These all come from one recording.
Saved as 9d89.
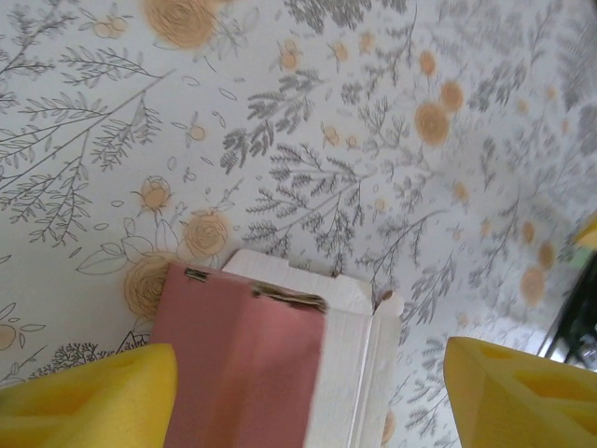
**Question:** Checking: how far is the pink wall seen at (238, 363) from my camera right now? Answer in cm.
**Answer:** 9.9

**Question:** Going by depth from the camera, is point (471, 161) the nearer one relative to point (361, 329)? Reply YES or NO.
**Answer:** NO

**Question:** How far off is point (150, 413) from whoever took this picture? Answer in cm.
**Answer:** 8.1

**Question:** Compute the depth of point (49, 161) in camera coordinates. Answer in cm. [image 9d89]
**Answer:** 19.6

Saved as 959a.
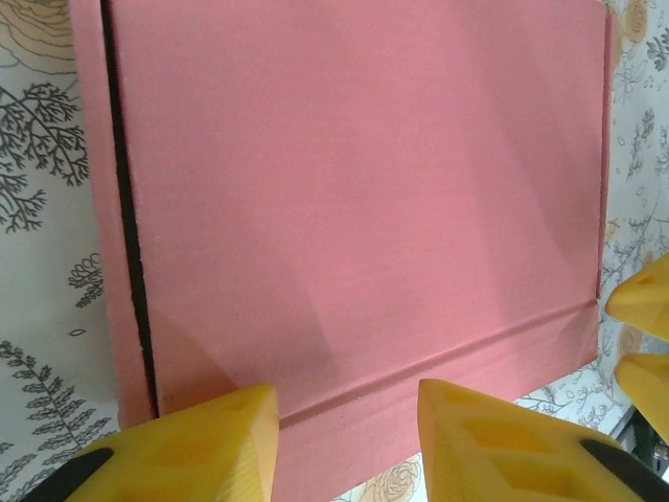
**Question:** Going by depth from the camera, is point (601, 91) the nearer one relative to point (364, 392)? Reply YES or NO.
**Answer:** NO

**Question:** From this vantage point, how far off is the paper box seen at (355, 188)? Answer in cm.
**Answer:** 11.3

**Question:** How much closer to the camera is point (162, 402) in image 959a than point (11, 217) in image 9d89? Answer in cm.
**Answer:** 9.8

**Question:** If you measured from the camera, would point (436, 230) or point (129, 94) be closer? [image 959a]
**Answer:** point (129, 94)

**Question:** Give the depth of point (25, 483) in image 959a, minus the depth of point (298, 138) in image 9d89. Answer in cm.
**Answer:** -16.6

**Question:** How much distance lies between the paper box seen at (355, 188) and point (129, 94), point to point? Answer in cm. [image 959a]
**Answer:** 5.8

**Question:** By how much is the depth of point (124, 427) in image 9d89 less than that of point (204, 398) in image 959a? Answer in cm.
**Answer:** 2.3

